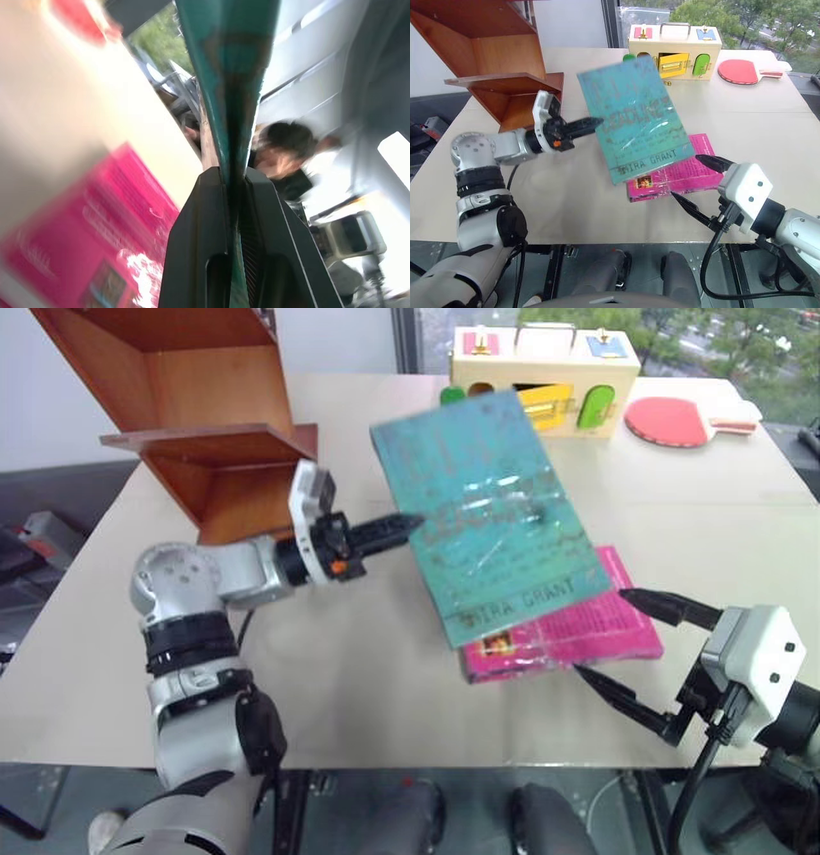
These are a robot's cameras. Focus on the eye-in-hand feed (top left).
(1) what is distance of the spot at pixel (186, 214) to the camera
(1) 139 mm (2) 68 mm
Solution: (2)
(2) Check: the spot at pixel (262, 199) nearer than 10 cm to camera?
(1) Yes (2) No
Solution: (1)
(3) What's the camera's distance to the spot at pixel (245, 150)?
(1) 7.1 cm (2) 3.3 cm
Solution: (1)
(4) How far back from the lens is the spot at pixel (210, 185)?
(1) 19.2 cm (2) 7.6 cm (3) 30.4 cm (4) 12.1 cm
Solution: (2)
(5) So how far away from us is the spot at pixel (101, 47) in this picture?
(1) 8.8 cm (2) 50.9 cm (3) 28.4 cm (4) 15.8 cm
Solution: (2)
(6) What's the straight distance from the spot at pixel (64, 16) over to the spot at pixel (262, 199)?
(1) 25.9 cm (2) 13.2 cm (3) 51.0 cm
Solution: (3)
